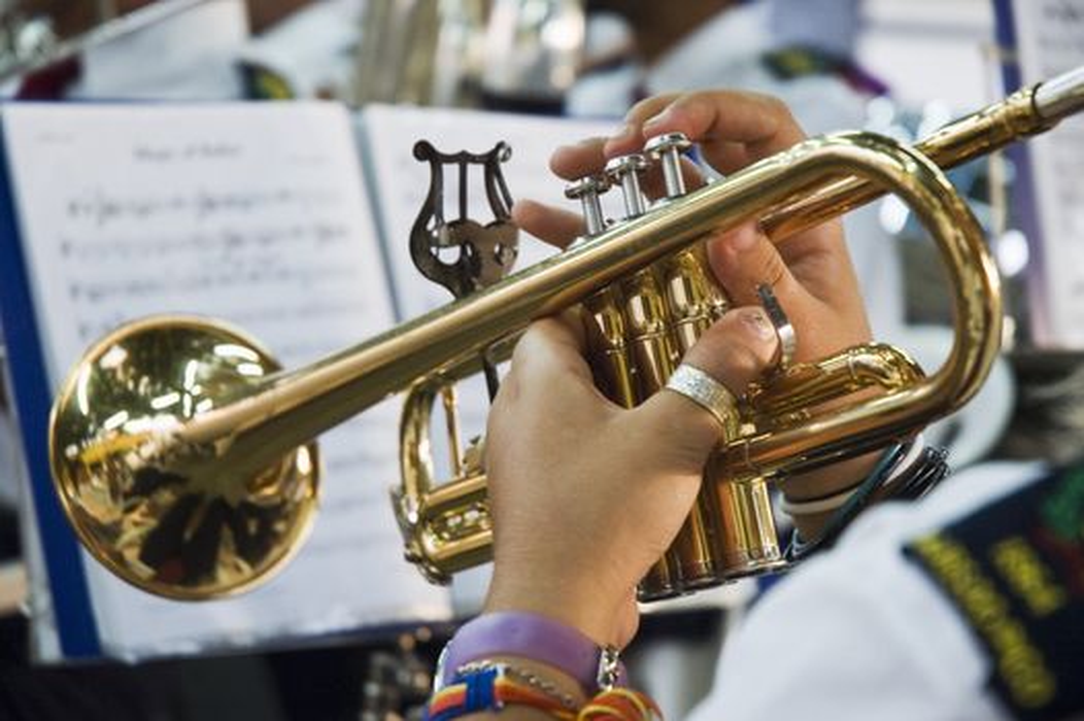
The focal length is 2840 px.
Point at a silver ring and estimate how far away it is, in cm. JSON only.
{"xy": [780, 328], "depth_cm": 102.6}
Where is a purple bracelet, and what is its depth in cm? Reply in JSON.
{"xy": [530, 647], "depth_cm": 97.7}
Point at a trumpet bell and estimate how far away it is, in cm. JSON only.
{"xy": [163, 470], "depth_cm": 122.9}
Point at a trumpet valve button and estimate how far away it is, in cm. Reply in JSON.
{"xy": [670, 159], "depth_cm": 105.0}
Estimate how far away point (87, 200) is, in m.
1.387
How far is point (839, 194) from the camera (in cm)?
106.2
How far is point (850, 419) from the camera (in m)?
1.010
